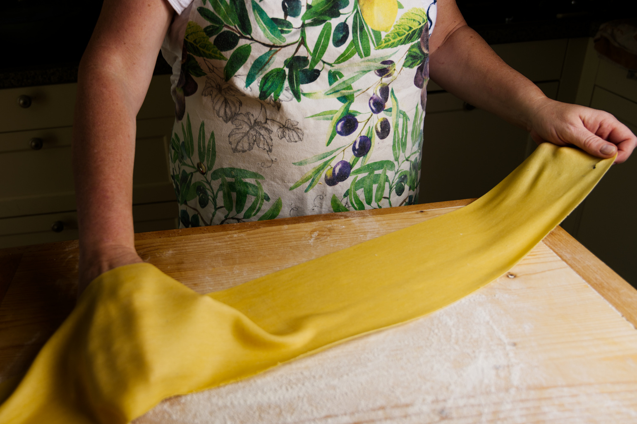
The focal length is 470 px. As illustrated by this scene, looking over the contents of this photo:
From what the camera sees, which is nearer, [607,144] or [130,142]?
[130,142]

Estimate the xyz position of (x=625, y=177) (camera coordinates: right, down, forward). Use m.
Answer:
(0.96, -0.11, 1.48)

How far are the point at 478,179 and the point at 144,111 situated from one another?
1181 millimetres

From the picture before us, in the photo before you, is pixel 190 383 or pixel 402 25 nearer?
pixel 190 383

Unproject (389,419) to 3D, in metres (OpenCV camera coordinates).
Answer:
(0.06, 0.16, 0.37)

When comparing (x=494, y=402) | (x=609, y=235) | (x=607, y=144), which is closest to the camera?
(x=494, y=402)

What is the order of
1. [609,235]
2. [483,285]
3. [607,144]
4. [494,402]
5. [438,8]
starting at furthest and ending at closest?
[609,235]
[438,8]
[607,144]
[483,285]
[494,402]

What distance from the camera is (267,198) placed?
28.5 inches

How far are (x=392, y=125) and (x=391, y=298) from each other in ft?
1.13

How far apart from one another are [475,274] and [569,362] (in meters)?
0.13

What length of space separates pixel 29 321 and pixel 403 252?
0.41m

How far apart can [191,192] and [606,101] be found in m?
1.40

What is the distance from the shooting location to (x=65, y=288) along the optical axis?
20.8 inches

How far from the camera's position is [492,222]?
611 millimetres

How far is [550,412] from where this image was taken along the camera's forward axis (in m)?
0.37

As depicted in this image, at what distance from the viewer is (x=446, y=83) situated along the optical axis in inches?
34.7

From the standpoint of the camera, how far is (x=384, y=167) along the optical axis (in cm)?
77

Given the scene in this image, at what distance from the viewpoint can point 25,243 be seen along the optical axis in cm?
162

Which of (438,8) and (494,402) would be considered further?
(438,8)

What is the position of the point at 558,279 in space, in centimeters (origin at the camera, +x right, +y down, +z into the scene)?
(26, 7, 51)

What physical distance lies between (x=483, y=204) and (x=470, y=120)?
108 cm

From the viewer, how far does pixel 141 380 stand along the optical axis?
366 millimetres

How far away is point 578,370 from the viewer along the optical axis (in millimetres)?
404
